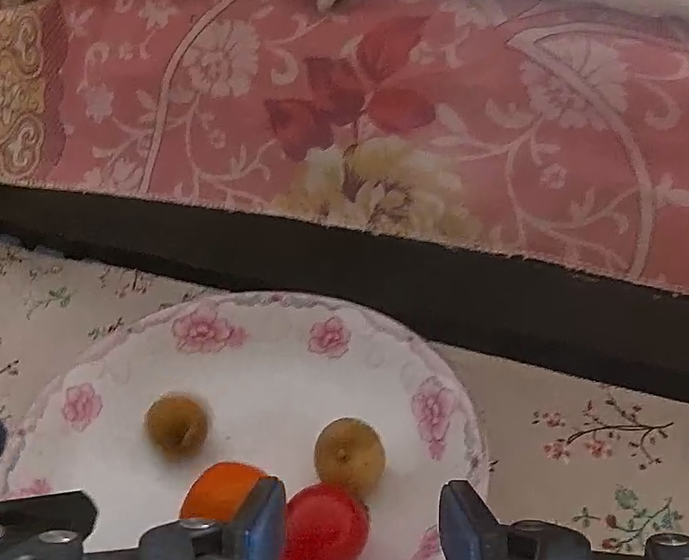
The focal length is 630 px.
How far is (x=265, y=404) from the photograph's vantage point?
0.268m

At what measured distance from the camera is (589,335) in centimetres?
26.6

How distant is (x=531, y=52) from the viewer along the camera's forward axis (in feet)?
0.775

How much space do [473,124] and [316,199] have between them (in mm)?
81

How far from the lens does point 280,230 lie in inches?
12.28

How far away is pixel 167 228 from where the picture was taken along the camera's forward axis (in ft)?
1.125

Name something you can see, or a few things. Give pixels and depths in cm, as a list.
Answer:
- orange fruit (222, 492): 19.7 cm
- tomato (324, 532): 19.4 cm

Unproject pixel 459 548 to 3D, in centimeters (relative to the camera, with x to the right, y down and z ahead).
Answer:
(2.0, 4.7, 10.4)

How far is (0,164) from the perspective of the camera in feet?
1.193

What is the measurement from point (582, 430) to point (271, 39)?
22.3 cm

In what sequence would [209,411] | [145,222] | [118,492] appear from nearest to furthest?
1. [118,492]
2. [209,411]
3. [145,222]

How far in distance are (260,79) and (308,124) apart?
0.106ft

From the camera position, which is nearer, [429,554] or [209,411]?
[429,554]

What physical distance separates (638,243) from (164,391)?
0.690 ft

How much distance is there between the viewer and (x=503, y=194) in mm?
258

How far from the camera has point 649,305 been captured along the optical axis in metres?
0.247

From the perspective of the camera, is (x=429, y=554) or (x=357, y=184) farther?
(x=357, y=184)

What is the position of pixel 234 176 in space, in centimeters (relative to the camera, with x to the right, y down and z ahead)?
(-5.4, -5.2, 31.1)
